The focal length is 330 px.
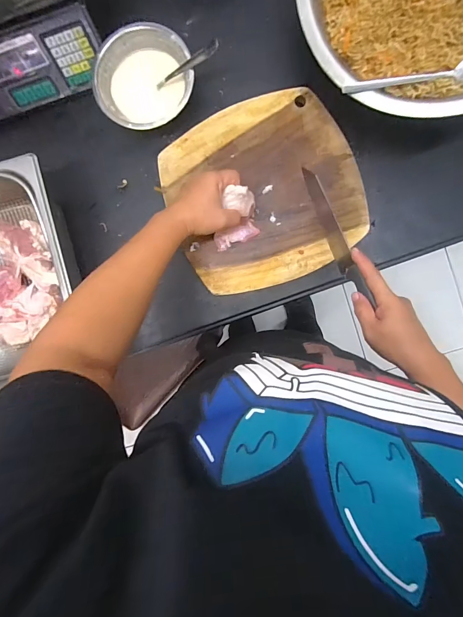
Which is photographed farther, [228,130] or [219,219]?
[228,130]

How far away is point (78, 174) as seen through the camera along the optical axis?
0.560 m

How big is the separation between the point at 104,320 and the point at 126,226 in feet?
0.950

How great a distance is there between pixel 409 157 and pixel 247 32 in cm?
33.5

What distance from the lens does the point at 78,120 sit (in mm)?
538

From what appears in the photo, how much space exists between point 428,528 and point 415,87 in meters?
0.489

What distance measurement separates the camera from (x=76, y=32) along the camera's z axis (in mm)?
470

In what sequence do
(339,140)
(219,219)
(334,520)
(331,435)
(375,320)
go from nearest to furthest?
(334,520) → (331,435) → (375,320) → (219,219) → (339,140)

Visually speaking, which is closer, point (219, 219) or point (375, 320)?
point (375, 320)

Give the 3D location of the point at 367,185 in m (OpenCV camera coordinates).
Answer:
(0.231, -0.211, 0.542)

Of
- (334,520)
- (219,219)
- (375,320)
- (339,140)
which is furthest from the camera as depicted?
(339,140)

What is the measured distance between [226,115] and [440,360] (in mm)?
459

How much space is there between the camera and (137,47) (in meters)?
0.492

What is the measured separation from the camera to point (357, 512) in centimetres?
18.3

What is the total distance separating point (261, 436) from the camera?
0.655ft

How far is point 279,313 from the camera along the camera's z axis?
1.255 meters

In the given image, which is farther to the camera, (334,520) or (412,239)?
(412,239)

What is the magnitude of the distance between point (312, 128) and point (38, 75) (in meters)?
0.434

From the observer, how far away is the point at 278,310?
4.118 feet

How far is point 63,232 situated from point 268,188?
1.154 ft

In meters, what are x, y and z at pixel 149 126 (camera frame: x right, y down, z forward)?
(-0.123, -0.276, 0.490)

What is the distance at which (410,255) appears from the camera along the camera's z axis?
0.529m

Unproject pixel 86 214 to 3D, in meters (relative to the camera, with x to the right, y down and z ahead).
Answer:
(-0.245, -0.162, 0.562)
